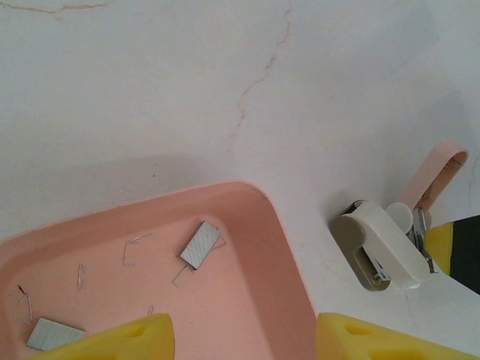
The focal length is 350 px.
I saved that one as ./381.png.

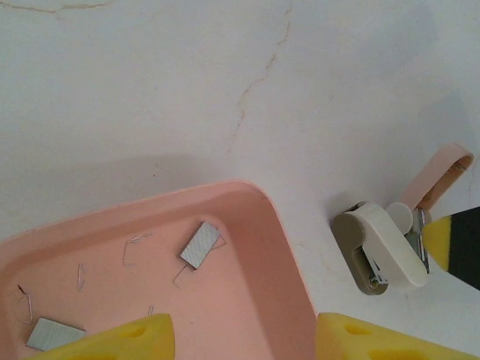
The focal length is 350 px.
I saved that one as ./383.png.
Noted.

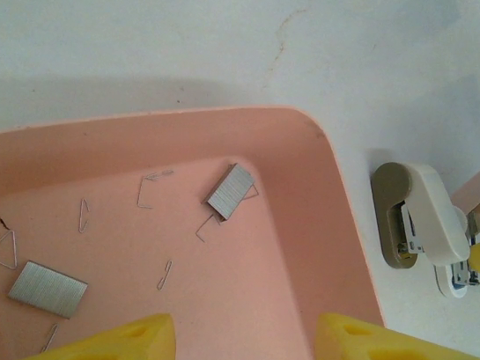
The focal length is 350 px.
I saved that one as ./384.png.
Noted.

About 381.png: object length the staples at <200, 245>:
0.026 metres.
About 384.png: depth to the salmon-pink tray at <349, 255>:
0.146 metres.
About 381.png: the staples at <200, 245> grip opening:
0.012 metres.
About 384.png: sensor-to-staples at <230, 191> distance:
0.156 metres.
